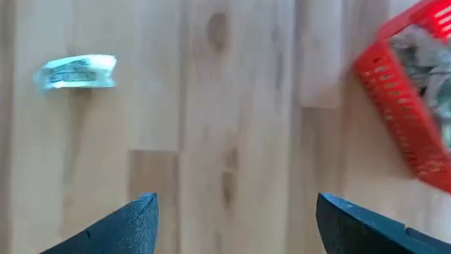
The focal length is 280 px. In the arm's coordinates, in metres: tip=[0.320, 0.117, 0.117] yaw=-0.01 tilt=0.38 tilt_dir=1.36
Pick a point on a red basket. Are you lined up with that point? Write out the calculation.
Red basket: at (450, 14)
Spot straight below the gripper: (214, 180)
Offset right in the picture ≈ 0.189 m
Offset up in the picture ≈ 0.133 m
Picture right, in the arm's axes = (cos(yaw), sin(yaw)) = (cos(-0.01), sin(-0.01)) = (1.000, -0.010)
Picture up, in the arm's axes = (-sin(yaw), cos(yaw)) = (0.010, 1.000)
Move = offset right * picture right + offset up * picture up = 0.189 * (1.000, -0.010) + 0.133 * (0.010, 1.000) = (0.190, 0.131) m
Target = tip + move = (0.320, 0.117) + (0.190, 0.131) = (0.510, 0.248) m
Distance to move = sqrt(0.190^2 + 0.131^2) = 0.231 m
Lined up (within 0.02 m)? 0.231 >= 0.02, so no
